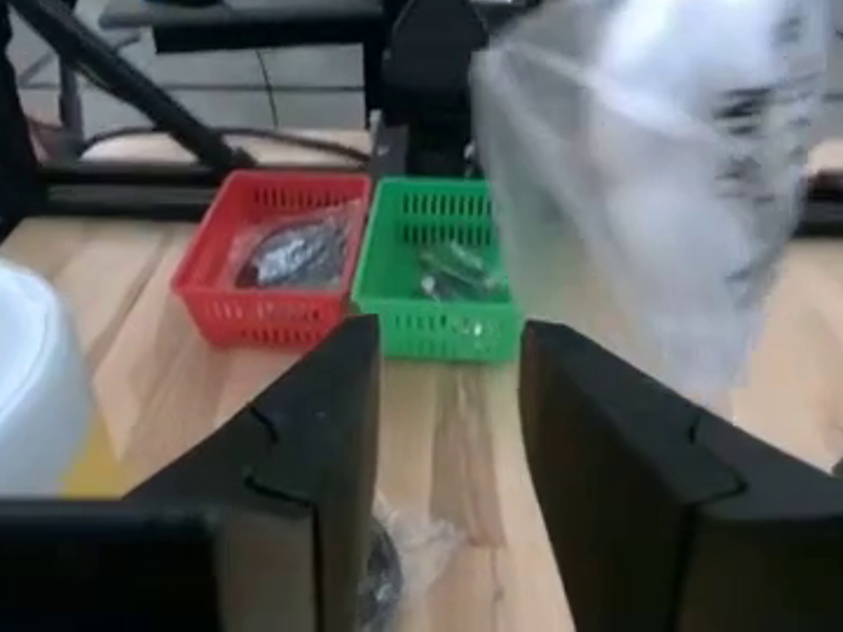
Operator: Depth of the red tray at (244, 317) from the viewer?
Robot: 48.9 cm
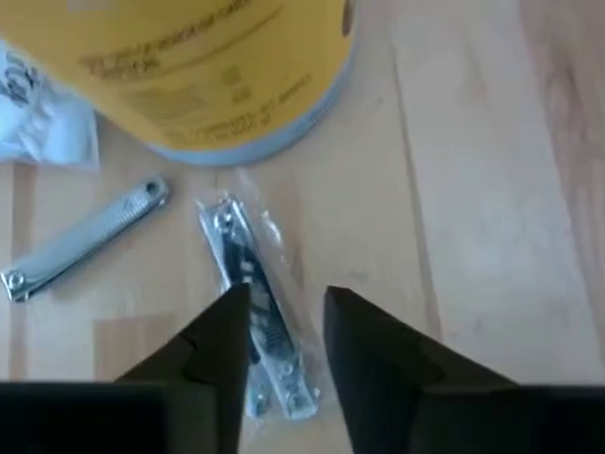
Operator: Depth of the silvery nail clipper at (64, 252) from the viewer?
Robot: 17.1 cm
